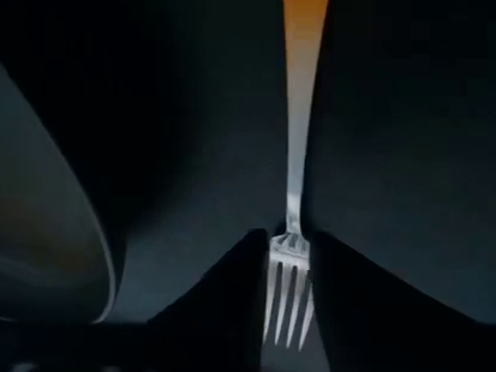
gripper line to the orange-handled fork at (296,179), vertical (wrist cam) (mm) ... up 12
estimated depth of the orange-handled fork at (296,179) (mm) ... 129
